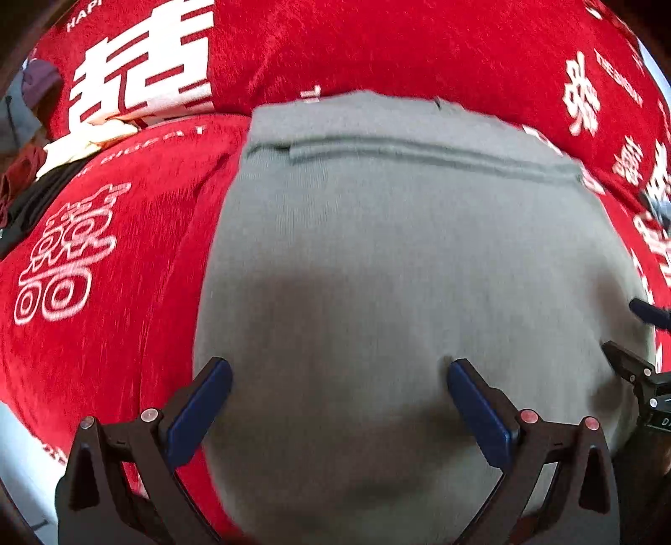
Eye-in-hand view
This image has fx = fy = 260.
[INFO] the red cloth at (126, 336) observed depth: 131 mm
